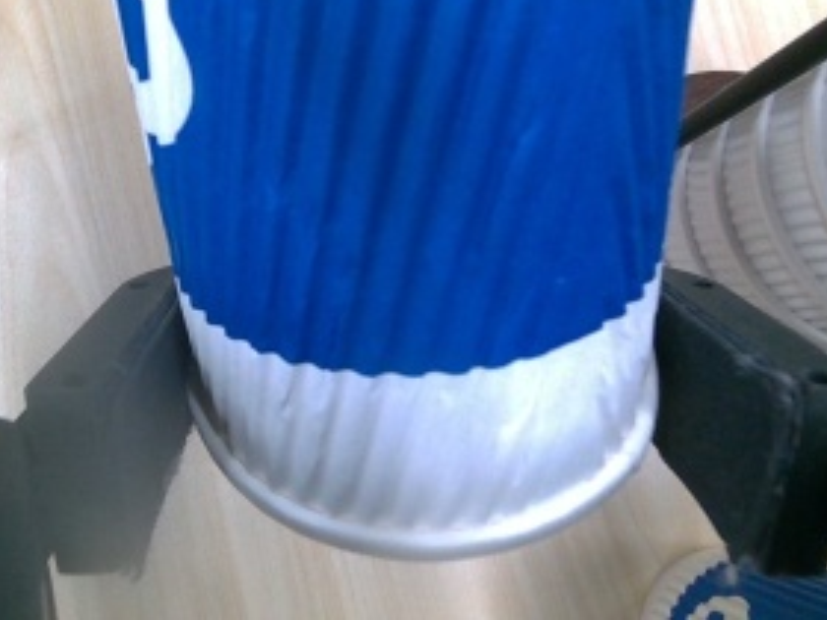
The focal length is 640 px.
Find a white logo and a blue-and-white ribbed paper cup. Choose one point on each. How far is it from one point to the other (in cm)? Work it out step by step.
White logo: at (163, 93), depth ≈ 6.0 cm
Blue-and-white ribbed paper cup: at (403, 72), depth ≈ 5.2 cm
Difference across the image ≈ 2.2 cm
Depth difference = 6.0 - 5.2 = 0.8 cm
Total distance = √(difference across the image² + depth difference²) = √(2.2² + 0.8²) = 2.3 cm
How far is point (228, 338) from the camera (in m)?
0.072
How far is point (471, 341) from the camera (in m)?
0.064
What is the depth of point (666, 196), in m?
0.066
